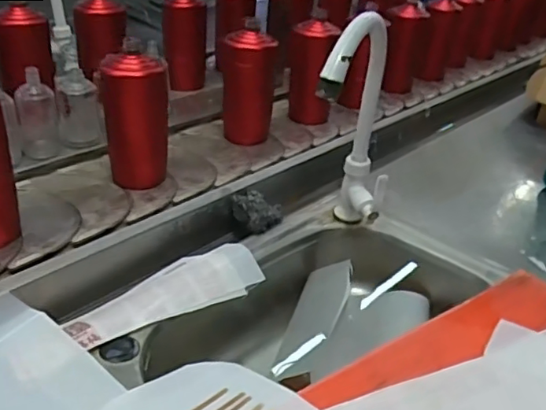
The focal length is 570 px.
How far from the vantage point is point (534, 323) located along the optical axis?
62.0 cm

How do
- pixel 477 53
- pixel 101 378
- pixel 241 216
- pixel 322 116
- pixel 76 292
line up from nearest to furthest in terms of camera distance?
pixel 101 378 < pixel 76 292 < pixel 241 216 < pixel 322 116 < pixel 477 53

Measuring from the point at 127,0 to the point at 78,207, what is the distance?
102.4 cm

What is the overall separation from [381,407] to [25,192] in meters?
0.531

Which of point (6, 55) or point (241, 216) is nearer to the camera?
point (241, 216)

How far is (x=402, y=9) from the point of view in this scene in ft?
3.843

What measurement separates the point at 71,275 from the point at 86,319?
0.205 ft

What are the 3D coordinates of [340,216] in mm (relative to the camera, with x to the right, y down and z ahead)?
(97, 16, 821)

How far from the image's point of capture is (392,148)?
107.8 cm

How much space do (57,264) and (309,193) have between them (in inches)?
18.49

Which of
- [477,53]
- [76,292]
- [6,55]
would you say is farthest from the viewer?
[477,53]

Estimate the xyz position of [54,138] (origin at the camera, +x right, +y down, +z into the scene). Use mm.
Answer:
(-320, -97, 843)

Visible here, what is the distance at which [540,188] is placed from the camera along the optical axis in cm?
95.0

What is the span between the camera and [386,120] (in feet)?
3.627

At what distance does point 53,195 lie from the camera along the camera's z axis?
2.479 feet

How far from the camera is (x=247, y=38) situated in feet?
2.923

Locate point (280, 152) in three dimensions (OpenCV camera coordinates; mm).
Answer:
(12, -87, 943)

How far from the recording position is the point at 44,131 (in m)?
0.833

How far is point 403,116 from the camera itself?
1115 millimetres

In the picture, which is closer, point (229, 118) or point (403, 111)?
point (229, 118)

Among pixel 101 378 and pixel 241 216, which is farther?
pixel 241 216

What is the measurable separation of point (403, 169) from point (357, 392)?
0.616 meters

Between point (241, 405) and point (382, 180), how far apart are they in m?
0.351
